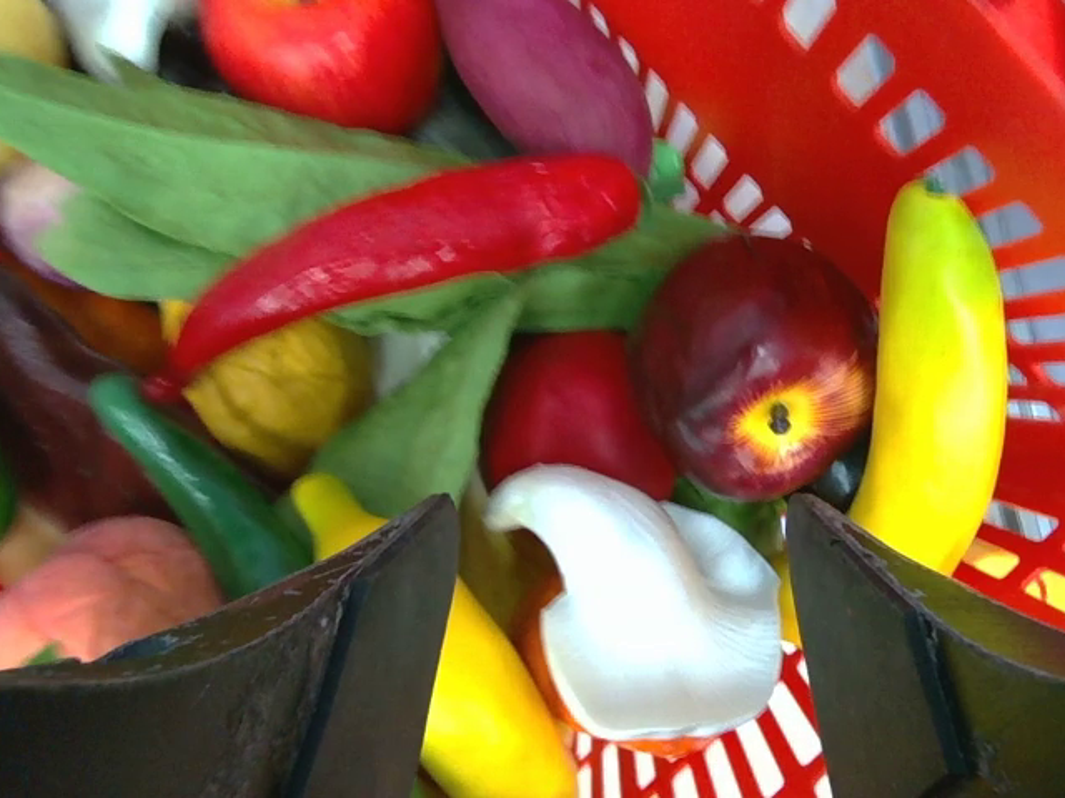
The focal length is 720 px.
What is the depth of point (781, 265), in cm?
19.7
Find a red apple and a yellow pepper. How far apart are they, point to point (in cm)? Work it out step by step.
Red apple: at (330, 59), depth ~ 22.7 cm
Yellow pepper: at (496, 755), depth ~ 19.4 cm
Offset across the image ~ 21.4 cm
Depth offset = 22.7 - 19.4 = 3.3 cm
Distance = sqrt(offset across the image**2 + depth offset**2) = sqrt(21.4**2 + 3.3**2) = 21.7 cm
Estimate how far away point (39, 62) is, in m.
0.196
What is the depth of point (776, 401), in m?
0.187
